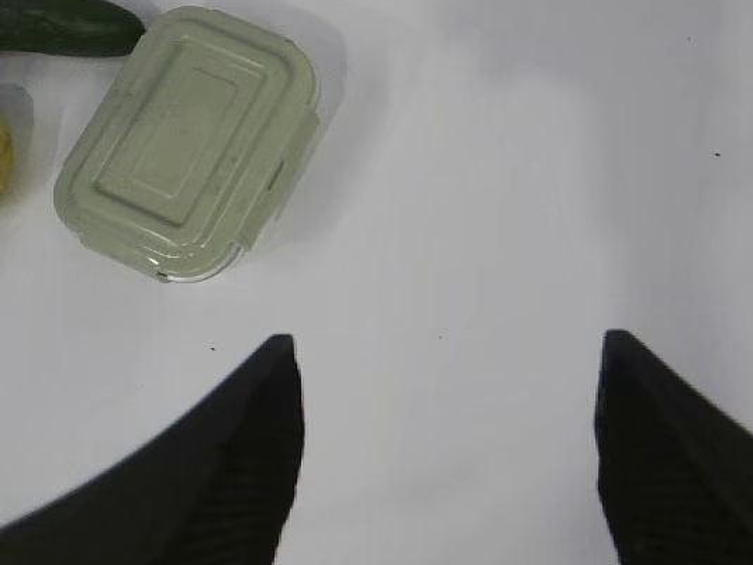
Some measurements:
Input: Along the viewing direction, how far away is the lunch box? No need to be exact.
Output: 36 centimetres
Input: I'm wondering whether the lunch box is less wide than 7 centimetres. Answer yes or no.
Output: No
